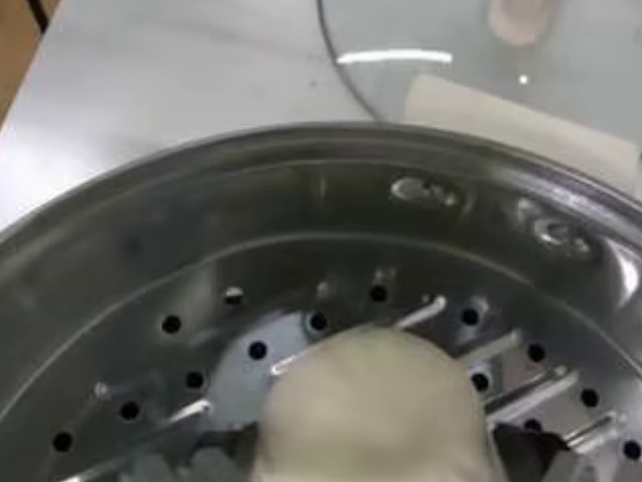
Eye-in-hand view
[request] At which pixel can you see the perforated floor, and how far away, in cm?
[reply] 100,452, 23.0cm
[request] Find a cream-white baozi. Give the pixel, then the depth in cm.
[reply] 377,402, 22.5cm
